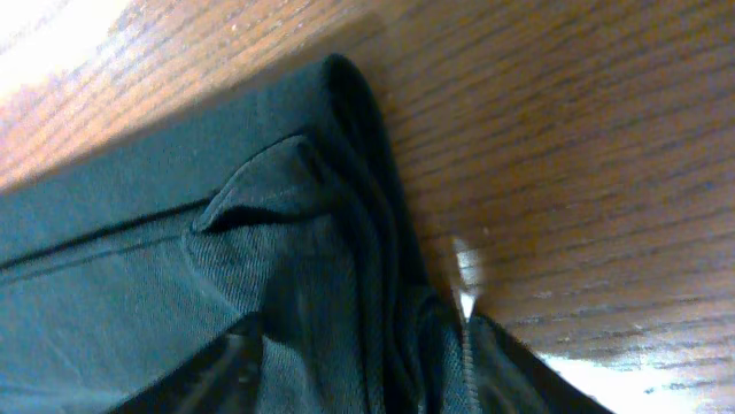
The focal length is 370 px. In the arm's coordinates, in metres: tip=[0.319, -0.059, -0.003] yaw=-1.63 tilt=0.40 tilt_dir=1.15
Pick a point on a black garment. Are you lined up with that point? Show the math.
Black garment: at (233, 219)
Spot straight below the gripper: (363, 342)
Error right in the picture ≈ -0.038 m
Error up in the picture ≈ 0.028 m
Picture right, in the arm's axes = (cos(yaw), sin(yaw)) = (cos(-1.63), sin(-1.63)) = (-0.059, -0.998)
Picture up, in the arm's axes = (-sin(yaw), cos(yaw)) = (0.998, -0.059)
Move = error right × picture right + error up × picture up = -0.038 × (-0.059, -0.998) + 0.028 × (0.998, -0.059) = (0.030, 0.036) m
Goal = tip + move = (0.319, -0.059) + (0.030, 0.036) = (0.349, -0.023) m
Distance to move = √(0.030² + 0.036²) = 0.047 m
Lined up (within 0.02 m)? 0.047 ≥ 0.02, so no
